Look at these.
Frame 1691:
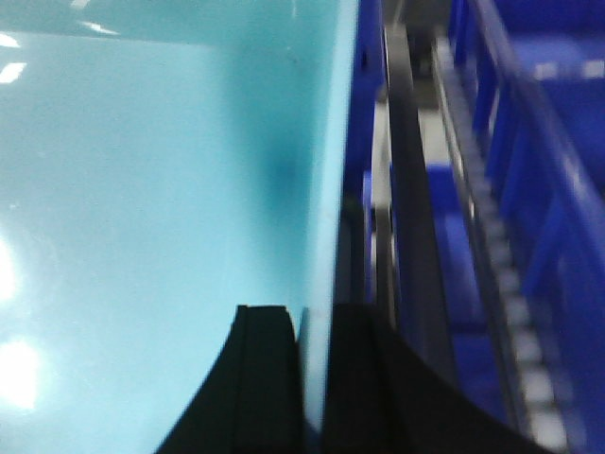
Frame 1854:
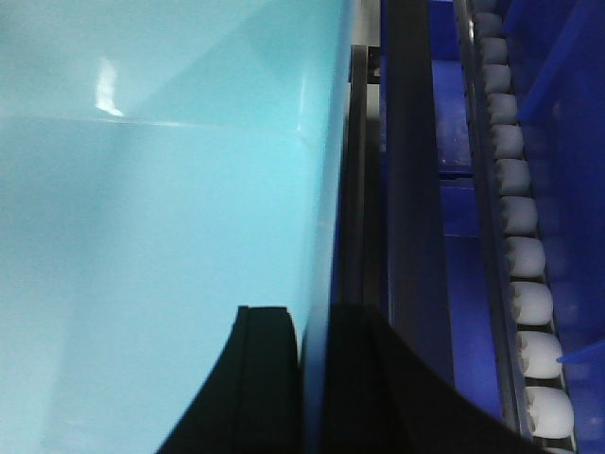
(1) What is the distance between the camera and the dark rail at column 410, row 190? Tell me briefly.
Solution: Around 0.310m.
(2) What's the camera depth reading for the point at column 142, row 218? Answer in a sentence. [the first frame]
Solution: That's 0.197m.
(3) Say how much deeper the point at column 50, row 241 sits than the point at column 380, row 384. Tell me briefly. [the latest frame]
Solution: About 0.134m.
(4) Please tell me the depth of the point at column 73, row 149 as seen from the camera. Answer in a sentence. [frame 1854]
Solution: That's 0.234m.
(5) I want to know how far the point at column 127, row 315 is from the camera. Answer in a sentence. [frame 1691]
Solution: It's roughly 0.182m from the lens.
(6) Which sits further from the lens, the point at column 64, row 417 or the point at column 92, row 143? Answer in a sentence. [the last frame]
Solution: The point at column 92, row 143 is the more distant one.
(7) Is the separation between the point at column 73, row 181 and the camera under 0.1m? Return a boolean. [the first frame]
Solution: false
